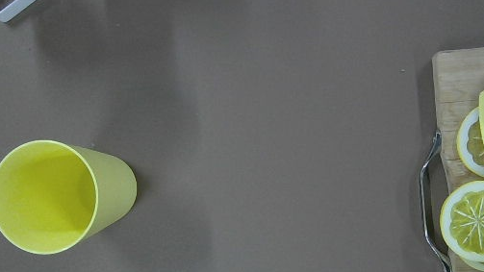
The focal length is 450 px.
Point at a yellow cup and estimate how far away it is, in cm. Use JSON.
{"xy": [63, 192], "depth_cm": 36.1}
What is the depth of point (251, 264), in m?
0.368
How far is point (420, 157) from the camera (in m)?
0.361
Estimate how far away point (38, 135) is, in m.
0.382
